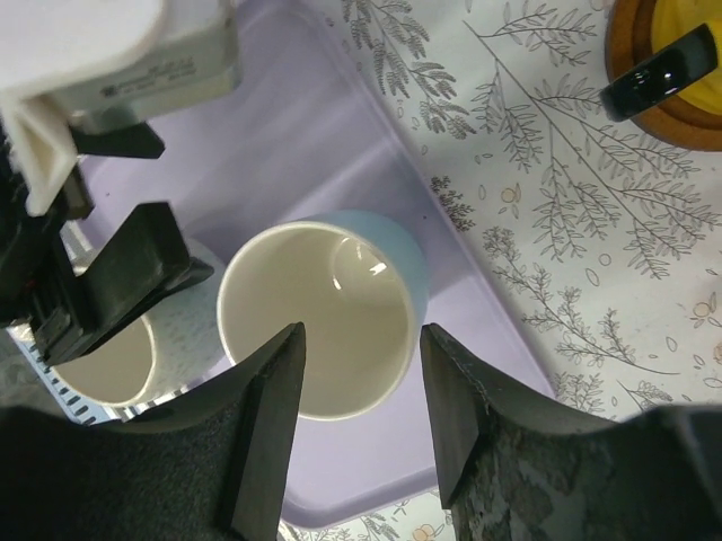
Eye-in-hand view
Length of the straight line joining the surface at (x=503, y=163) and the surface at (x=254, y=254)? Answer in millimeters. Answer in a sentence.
They're about 144 mm apart.
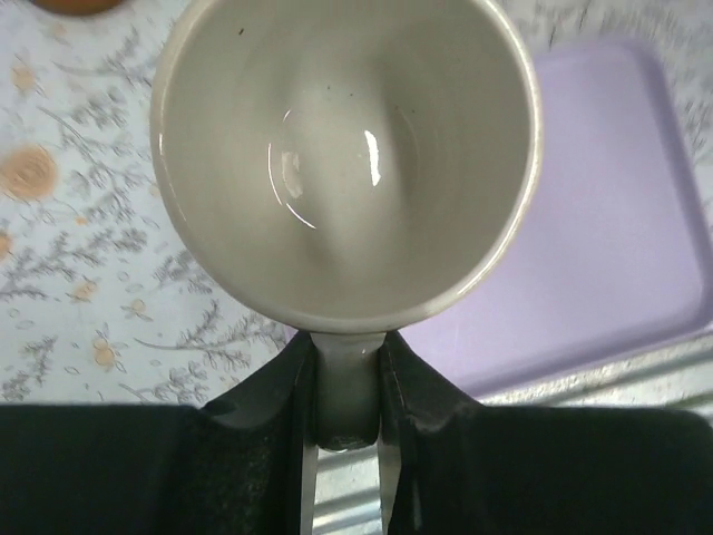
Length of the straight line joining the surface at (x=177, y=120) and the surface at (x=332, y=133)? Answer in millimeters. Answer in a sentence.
They're about 50 mm apart.
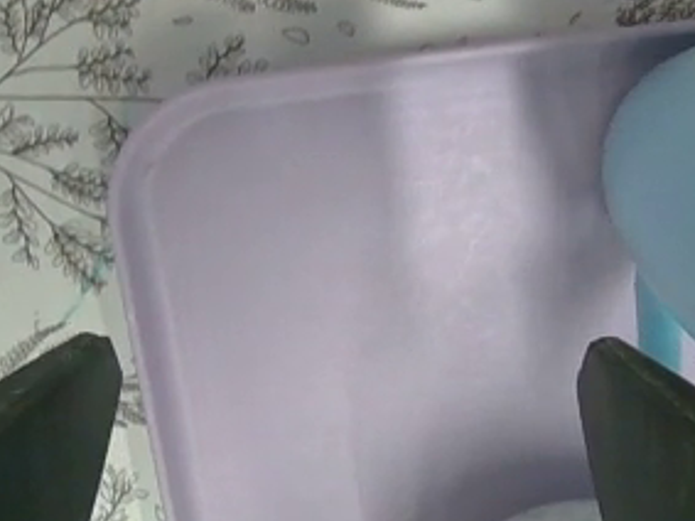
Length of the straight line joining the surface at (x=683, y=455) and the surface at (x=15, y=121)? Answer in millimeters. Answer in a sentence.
They're about 199 mm apart.
